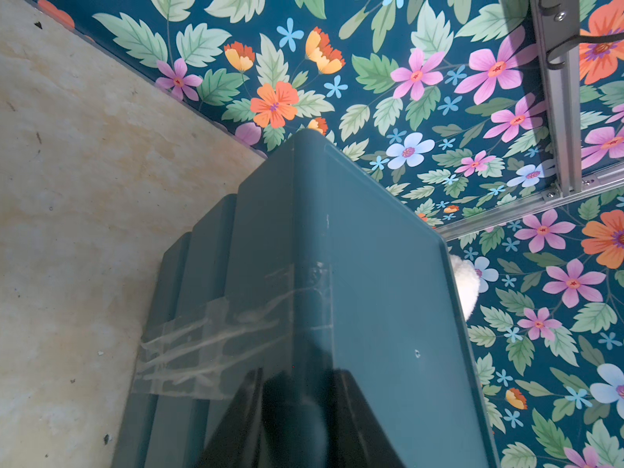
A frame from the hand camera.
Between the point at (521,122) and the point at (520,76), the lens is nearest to the point at (520,76).
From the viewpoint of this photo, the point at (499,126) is 0.470 m away.
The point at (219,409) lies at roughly 0.103 m from the camera.
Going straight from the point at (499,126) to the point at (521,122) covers 0.035 m.
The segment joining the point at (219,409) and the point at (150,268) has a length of 0.203 m.
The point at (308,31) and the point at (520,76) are 0.317 m apart.
